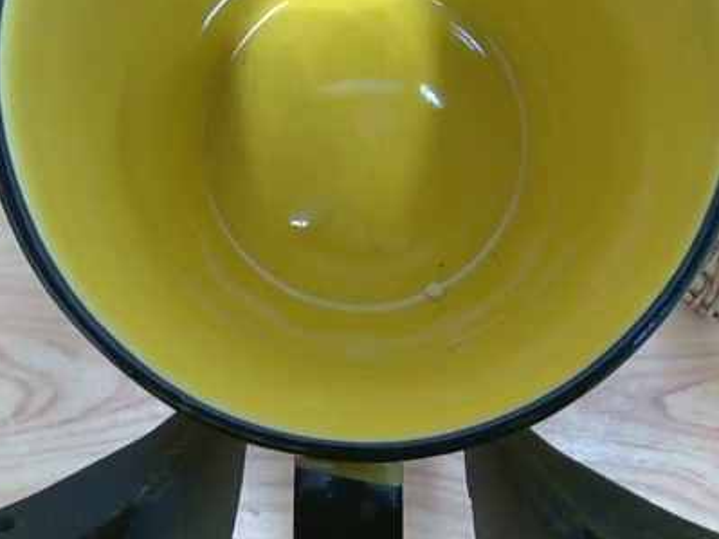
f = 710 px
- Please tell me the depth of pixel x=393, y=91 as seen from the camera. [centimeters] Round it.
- Close to 15 cm.
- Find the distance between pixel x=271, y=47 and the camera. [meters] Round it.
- Close to 0.15 m.
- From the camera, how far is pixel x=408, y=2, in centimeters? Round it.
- 15 cm.
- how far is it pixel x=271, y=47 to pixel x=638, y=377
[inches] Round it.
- About 5 in apart.
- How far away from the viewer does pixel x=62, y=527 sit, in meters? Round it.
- Maybe 0.07 m.
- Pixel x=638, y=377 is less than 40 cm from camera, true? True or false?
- True.
